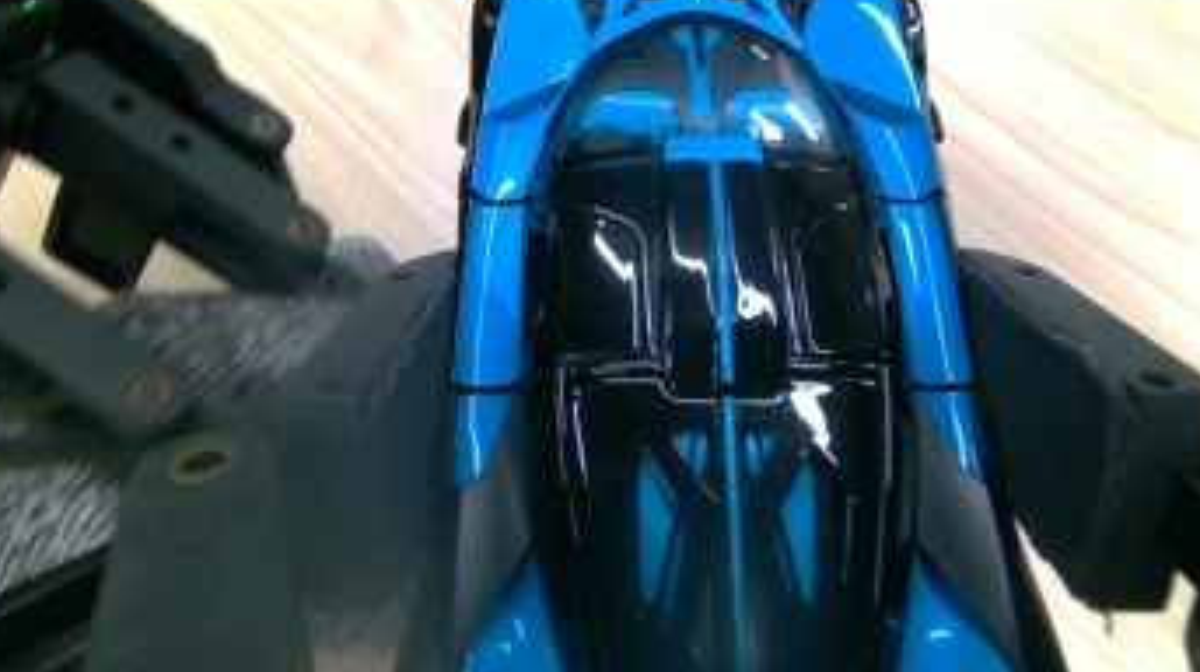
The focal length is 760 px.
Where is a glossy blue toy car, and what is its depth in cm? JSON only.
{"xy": [711, 330], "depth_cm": 7.2}
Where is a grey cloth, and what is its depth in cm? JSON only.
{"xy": [26, 516], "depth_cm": 11.4}
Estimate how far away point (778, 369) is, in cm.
7.1
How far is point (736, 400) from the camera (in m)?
0.070
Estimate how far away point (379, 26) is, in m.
0.267
